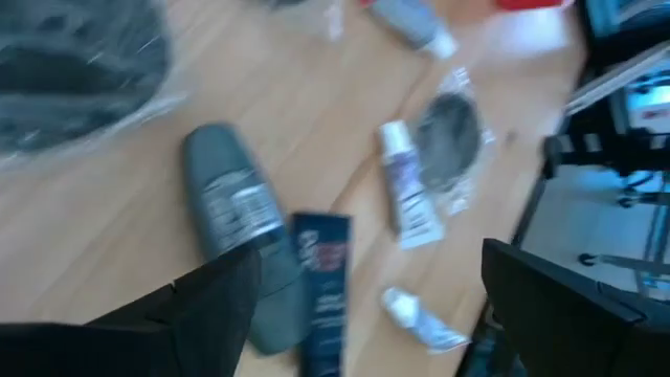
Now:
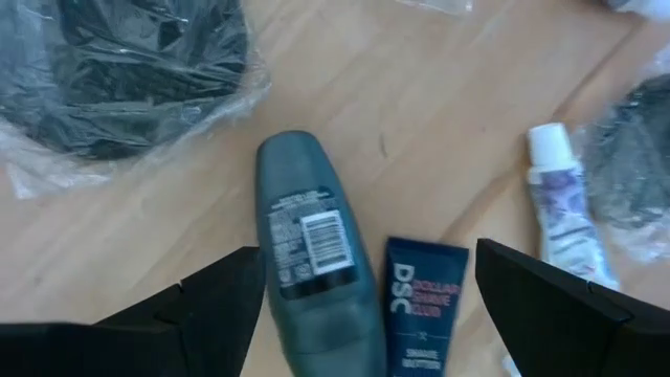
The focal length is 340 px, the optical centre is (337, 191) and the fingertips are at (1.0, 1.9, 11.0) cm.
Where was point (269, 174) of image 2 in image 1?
[198, 159]
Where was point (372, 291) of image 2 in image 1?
[292, 248]
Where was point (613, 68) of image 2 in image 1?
[422, 87]
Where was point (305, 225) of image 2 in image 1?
[237, 199]
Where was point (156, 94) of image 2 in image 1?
[88, 86]
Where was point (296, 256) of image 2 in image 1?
[232, 225]
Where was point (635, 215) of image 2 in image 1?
[446, 182]
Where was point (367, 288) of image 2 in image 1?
[290, 244]
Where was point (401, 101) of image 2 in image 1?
[292, 103]
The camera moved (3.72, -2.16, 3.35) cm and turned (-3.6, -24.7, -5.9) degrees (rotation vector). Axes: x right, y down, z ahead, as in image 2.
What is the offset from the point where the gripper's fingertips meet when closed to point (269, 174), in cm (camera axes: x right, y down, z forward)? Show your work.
Match in image 1: (198, 159)
Lens distortion: small
Without the rotation = (198, 159) rotated by (3.6, 24.7, 5.9) degrees = (356, 134)
Shift in x = 356 - 269 = 87 px
Pixels from centre = 356 - 337 = 19 px
Depth = (focal length * move right - pixels from centre * move ahead) / shift = (340 * 3.72 - 19 * 3.35) / 87 = (1264.8 - 63.65) / 87 = 1201.15 / 87 = 13.8 cm
Right of the camera = (x - centre x) * depth / focal length = (269 - 337) * 13.8 / 340 = -2.8 cm
Down from the camera = (y - centre y) * depth / focal length = (174 - 191) * 13.8 / 340 = -0.7 cm
From the fingertips = (right, down, depth) - fingertips = (-2.8, -0.7, 13.8) - (1.0, 1.9, 11.0) = (-3.8, -2.6, 2.8) cm
Would closing now pinch that exact spot? no
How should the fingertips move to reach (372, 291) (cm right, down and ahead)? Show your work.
Match in image 1: (292, 248)
Lens distortion: small
Without the rotation = (292, 248) rotated by (3.6, 24.7, 5.9) degrees = (437, 230)
Shift in x = 437 - 372 = 65 px
Pixels from centre = 437 - 337 = 100 px
Depth = (focal length * move right - pixels from centre * move ahead) / shift = (340 * 3.72 - 100 * 3.35) / 65 = (1264.8 - 335) / 65 = 929.8 / 65 = 14.3 cm
Right of the camera = (x - centre x) * depth / focal length = (372 - 337) * 14.3 / 340 = 1.5 cm
Down from the camera = (y - centre y) * depth / focal length = (291 - 191) * 14.3 / 340 = 4.2 cm
From the fingertips = (right, down, depth) - fingertips = (1.5, 4.2, 14.3) - (1.0, 1.9, 11.0) = (0.5, 2.3, 3.3) cm
Would closing now pinch that exact spot? no
